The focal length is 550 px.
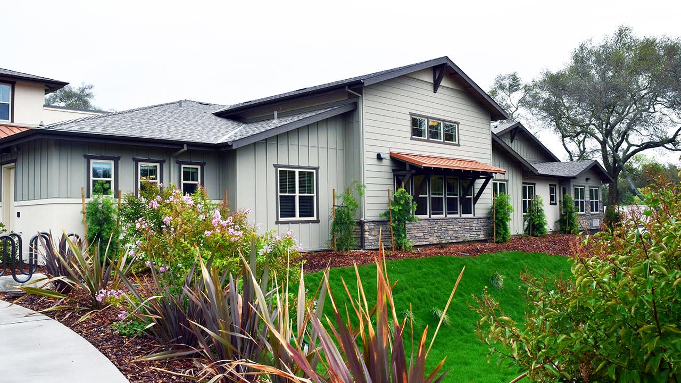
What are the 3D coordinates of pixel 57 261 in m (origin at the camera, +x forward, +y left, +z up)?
(7.24, 3.69, -0.92)

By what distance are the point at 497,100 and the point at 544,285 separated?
45.8 meters

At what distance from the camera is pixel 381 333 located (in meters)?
2.74

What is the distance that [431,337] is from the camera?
945 cm

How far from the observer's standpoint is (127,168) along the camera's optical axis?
40.5 feet

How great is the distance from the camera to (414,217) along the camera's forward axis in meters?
15.2

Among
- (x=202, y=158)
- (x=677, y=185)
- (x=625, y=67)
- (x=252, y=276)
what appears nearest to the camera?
(x=677, y=185)

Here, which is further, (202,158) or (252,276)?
(202,158)

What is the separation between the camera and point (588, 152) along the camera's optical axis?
40719 mm

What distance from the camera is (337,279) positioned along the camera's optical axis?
11000mm

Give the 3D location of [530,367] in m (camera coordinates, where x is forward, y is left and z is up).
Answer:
(3.17, -1.09, -1.01)

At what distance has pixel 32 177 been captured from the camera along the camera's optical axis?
12.1m

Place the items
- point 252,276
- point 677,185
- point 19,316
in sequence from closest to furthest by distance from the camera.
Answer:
point 677,185, point 252,276, point 19,316

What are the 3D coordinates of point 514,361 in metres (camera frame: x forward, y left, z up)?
(3.50, -1.10, -1.08)

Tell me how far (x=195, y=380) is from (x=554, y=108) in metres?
33.1

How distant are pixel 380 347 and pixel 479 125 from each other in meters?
17.0

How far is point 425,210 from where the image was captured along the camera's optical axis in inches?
651

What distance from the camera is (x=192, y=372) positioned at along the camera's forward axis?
4434mm

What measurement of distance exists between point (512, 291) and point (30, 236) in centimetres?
1077

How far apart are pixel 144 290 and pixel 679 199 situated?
15.8 ft

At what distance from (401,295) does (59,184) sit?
24.1 feet

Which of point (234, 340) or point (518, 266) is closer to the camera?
point (234, 340)

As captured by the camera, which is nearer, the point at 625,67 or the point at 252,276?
the point at 252,276
